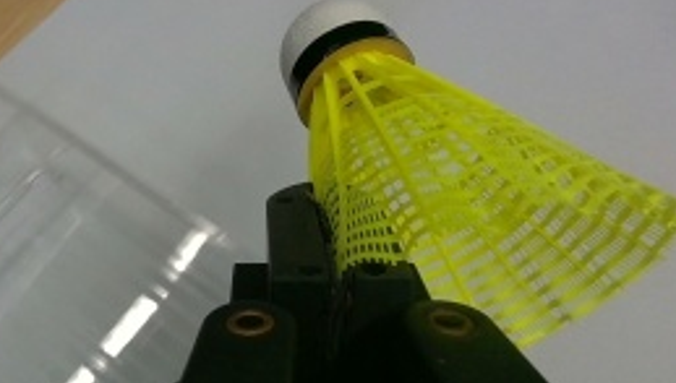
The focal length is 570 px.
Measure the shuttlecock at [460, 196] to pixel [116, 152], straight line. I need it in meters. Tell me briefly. I get 0.241 meters.
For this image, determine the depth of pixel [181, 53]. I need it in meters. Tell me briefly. Looks like 0.320 meters.
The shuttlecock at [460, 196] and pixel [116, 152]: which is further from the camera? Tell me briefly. Pixel [116, 152] is further away.
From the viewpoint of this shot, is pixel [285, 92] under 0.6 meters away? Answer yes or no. yes
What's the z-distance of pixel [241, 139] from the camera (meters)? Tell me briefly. It's roughly 0.299 meters from the lens.
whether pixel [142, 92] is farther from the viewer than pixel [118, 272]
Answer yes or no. yes
